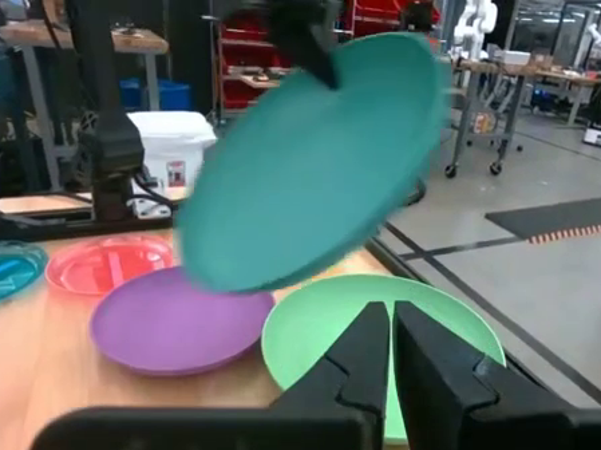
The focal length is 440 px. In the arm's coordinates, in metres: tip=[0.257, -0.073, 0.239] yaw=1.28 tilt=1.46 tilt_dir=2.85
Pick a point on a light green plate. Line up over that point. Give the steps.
Light green plate: pixel (324, 327)
Going straight down, the gripper lands: below the image
Gap right in the image ~ -0.014 m
Gap up in the image ~ 0.298 m
Image right, in the arm's axes = (cos(yaw), sin(yaw)) = (cos(1.28), sin(1.28)) = (0.287, 0.958)
Image up, in the arm's axes = (-sin(yaw), cos(yaw)) = (-0.958, 0.287)
Move = gap right * image right + gap up * image up = -0.014 * (0.287, 0.958) + 0.298 * (-0.958, 0.287) = (-0.290, 0.072) m
Target = tip + move = (0.257, -0.073) + (-0.290, 0.072) = (-0.033, -0.001) m
Distance to move = sqrt((-0.290)**2 + 0.072**2) = 0.299 m
Lined up before the move (within 0.02 m)? 0.299 >= 0.02, so no
